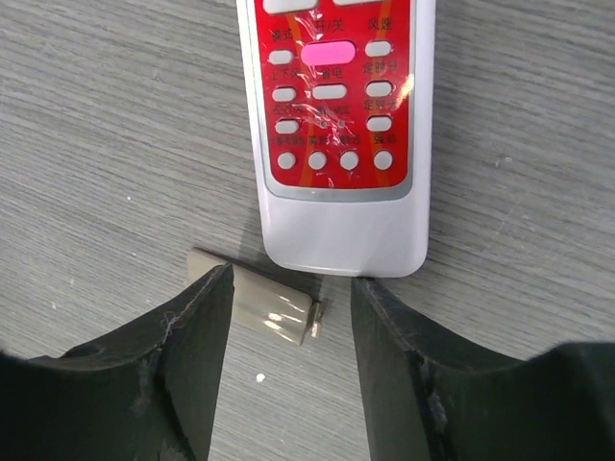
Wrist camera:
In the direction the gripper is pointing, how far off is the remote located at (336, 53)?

2.4 centimeters.

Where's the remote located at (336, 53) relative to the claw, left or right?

Right.

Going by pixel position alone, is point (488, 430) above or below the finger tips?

Below.

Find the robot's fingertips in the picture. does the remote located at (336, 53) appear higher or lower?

Higher.

